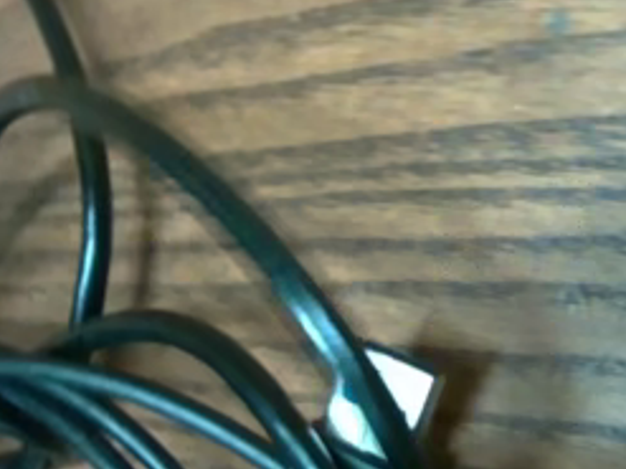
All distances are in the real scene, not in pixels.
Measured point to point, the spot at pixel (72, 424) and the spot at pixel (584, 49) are 93 mm apart.
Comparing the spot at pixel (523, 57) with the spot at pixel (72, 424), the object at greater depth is the spot at pixel (72, 424).
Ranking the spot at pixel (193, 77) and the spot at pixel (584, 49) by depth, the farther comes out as the spot at pixel (193, 77).
